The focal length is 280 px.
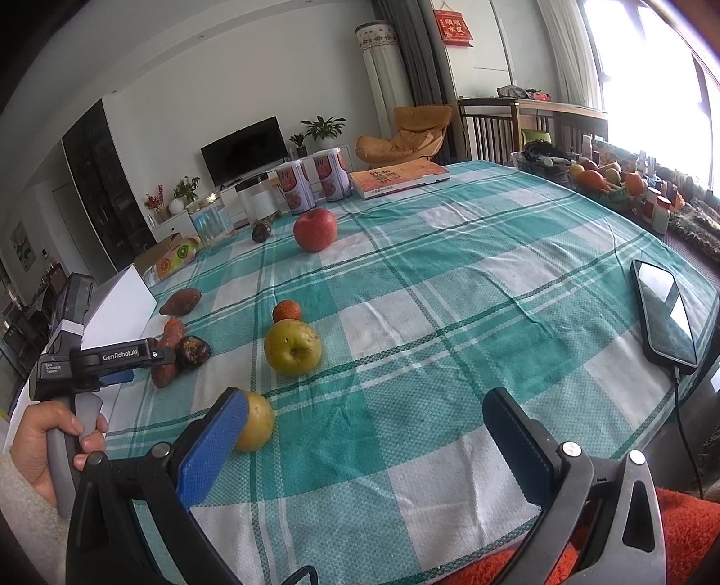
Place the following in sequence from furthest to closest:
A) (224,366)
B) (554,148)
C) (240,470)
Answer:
(554,148), (224,366), (240,470)

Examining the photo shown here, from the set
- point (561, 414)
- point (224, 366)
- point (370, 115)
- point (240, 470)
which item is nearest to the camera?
point (561, 414)

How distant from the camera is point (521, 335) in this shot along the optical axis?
207 mm

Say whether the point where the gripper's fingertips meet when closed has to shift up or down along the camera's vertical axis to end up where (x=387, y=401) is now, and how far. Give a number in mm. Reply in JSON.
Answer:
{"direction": "down", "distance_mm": 32}

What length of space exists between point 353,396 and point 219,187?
10.145 ft

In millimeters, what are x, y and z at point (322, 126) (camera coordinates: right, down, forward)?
(-434, -1878, 2372)

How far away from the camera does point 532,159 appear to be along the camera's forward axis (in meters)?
0.656

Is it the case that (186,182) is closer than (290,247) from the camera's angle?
No

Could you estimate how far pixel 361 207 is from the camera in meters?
0.524

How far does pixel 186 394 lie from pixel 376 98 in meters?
2.968

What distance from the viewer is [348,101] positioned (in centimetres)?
232.0

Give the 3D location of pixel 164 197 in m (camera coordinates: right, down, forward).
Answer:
(-2.252, -1.263, 2.334)

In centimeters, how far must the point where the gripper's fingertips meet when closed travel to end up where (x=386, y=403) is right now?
7.7

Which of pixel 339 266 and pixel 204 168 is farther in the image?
pixel 204 168

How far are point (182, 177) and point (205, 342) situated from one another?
308.4cm

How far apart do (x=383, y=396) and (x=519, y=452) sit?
0.446ft

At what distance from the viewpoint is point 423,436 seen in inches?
6.72

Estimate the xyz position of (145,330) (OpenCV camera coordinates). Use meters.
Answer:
(-0.395, 0.036, 0.383)

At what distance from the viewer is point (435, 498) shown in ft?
0.441

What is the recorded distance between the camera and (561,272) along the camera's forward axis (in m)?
0.253

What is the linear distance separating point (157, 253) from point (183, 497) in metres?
3.114

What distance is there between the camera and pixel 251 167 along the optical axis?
2467 millimetres

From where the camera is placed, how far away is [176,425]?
0.216 metres

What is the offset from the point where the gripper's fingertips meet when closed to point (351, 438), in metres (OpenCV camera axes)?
(-0.011, 0.055, 0.052)

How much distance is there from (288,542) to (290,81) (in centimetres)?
323.0

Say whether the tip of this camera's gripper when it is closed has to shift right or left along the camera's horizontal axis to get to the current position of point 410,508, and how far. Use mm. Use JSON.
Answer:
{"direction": "right", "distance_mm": 27}
